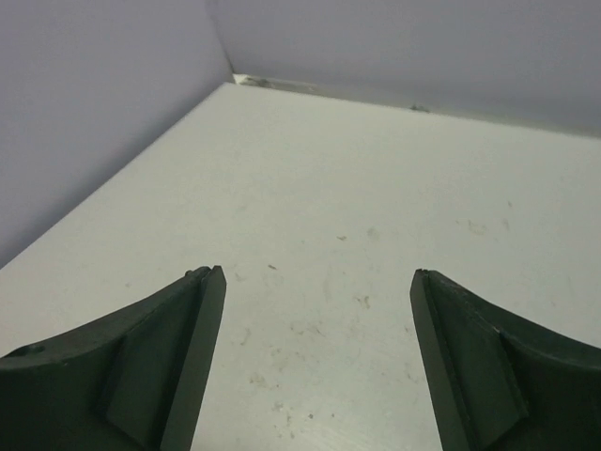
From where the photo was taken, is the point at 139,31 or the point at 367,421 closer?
the point at 367,421

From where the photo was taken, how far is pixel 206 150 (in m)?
0.713

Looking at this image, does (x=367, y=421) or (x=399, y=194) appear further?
(x=399, y=194)

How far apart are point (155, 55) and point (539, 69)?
24.92 inches

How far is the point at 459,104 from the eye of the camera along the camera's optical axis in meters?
0.643

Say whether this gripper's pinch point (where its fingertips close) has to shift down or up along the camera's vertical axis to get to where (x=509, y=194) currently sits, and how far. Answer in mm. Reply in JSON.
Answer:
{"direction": "up", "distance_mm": 56}

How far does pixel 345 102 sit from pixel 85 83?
0.425 meters

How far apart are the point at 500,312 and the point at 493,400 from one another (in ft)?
0.081

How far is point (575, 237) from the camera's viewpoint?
42.4 centimetres

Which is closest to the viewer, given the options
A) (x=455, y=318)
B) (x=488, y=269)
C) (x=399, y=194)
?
(x=455, y=318)

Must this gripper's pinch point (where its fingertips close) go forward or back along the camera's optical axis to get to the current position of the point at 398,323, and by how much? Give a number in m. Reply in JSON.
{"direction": "forward", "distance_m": 0.258}

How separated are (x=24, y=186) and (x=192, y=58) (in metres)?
0.379

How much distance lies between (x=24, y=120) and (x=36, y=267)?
21.4 cm

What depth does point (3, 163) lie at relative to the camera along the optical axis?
60.8cm

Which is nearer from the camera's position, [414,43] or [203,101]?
[414,43]

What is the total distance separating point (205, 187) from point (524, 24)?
499mm

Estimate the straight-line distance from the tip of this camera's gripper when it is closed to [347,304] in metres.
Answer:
0.299

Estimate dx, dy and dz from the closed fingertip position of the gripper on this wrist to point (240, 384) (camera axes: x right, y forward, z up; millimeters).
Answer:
(-64, 257, -139)

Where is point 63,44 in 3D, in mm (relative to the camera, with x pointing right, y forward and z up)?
(-354, 625, 270)

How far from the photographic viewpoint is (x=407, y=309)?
0.416 m

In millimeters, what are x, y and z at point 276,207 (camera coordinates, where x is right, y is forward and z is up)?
(-32, 573, 25)

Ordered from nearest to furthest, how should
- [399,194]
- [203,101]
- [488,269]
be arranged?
1. [488,269]
2. [399,194]
3. [203,101]

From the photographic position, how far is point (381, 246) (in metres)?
0.481

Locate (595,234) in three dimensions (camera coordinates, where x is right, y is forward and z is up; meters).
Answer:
(0.321, 0.420, -0.010)

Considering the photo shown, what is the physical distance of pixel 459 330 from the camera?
95 mm

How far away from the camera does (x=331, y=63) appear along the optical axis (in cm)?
73.9

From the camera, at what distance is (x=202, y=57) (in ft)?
2.728
